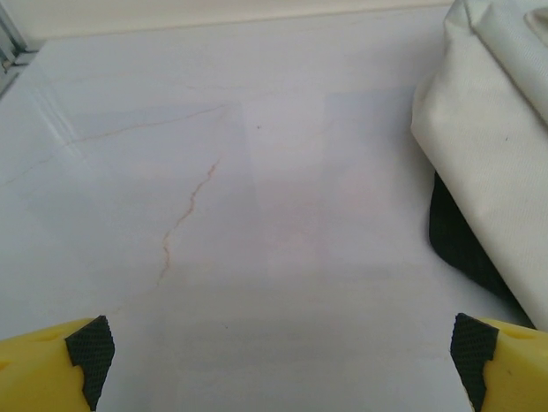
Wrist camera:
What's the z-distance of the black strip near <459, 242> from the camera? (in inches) Somewhere near 7.2 inches.
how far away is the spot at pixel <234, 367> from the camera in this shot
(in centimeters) The camera is 16.2 centimeters from the spot at pixel <234, 367>.
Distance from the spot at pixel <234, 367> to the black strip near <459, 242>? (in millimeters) It's about 132 millimeters.
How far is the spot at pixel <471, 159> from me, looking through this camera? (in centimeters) That's 17.9 centimeters.
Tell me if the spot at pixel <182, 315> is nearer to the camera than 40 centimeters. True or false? true
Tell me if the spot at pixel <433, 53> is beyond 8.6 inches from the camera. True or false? true
